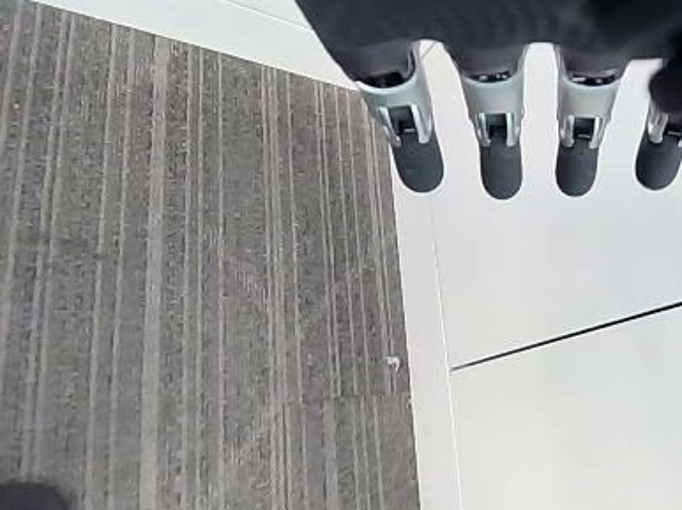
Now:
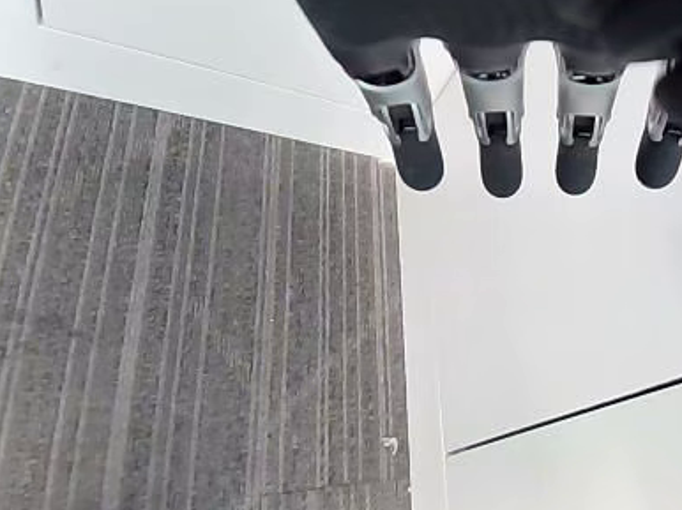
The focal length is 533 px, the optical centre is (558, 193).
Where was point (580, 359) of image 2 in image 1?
[593, 286]
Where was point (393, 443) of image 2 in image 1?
[395, 362]
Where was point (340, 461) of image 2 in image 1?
[350, 376]
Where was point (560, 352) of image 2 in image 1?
[574, 281]
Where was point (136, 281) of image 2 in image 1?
[152, 207]
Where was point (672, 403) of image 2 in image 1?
[678, 319]
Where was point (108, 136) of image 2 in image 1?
[109, 60]
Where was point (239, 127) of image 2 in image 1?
[235, 57]
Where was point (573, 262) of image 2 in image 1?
[589, 206]
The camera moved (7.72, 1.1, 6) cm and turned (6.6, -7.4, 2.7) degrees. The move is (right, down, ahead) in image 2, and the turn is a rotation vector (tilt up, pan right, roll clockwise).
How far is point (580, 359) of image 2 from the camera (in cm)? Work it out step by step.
Same point in image 1: (593, 286)
Lens distortion: small
Without the rotation = (593, 286) rotated by (-6.6, 7.4, -2.7) degrees = (671, 350)
Disparity in x = 671 - 580 = 91 px
Pixels from centre = 671 - 558 = 113 px
Depth = (focal length * move right - pixels from centre * move ahead) / disparity = (533 * 7.72 - 113 * 6) / 91 = (4114.76 - 678) / 91 = 3436.76 / 91 = 37.8 cm
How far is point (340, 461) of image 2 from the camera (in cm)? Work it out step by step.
Same point in image 1: (350, 376)
Lens distortion: small
Without the rotation = (350, 376) rotated by (-6.6, 7.4, -2.7) degrees = (428, 447)
Disparity in x = 428 - 340 = 88 px
Pixels from centre = 428 - 558 = -130 px
Depth = (focal length * move right - pixels from centre * move ahead) / disparity = (533 * 7.72 - (-130) * 6) / 88 = (4114.76 - (-780)) / 88 = 4894.76 / 88 = 55.6 cm
